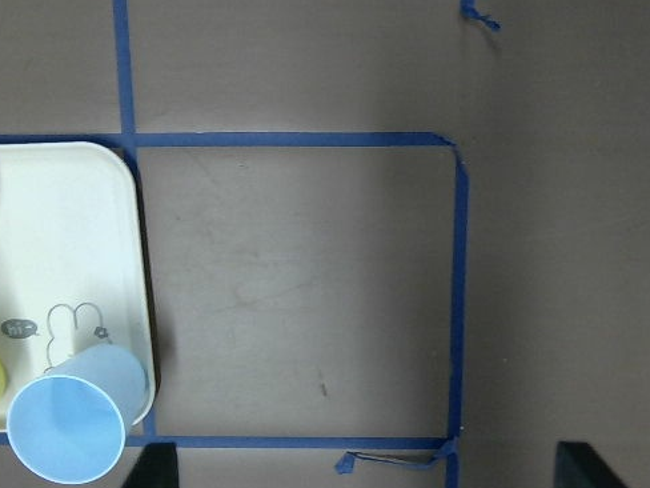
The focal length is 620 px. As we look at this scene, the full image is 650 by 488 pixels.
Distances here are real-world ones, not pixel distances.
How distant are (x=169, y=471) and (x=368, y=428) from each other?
36.8 centimetres

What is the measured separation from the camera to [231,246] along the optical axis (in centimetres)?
45.7

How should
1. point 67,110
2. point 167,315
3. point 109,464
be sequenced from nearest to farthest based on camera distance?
point 109,464, point 67,110, point 167,315

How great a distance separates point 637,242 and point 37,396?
0.437 meters

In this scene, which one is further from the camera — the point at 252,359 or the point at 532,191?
the point at 252,359

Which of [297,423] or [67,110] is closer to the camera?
[67,110]

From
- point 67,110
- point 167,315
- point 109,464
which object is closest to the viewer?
point 109,464

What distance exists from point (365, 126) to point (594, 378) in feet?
0.856

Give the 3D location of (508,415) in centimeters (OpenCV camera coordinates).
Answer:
(14.3, 13.3, 48.3)

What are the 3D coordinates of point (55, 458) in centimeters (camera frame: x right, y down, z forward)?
(-18.0, 14.3, 41.4)

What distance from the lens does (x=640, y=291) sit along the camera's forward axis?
1.506ft

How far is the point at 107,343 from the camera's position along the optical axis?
0.474 metres

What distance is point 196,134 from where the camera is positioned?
43.9cm

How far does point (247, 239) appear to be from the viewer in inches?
17.93

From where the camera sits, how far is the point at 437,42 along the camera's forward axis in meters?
0.422

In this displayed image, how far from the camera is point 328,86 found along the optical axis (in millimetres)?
430

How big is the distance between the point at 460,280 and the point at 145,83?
0.268m

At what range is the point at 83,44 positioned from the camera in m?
0.426

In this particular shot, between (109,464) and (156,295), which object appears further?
(156,295)

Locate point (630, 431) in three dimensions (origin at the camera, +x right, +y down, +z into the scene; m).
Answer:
(0.239, 0.147, 0.484)

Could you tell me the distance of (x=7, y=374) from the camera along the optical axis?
1.574 ft

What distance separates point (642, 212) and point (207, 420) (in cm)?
36.4

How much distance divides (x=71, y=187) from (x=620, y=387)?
44.0 centimetres
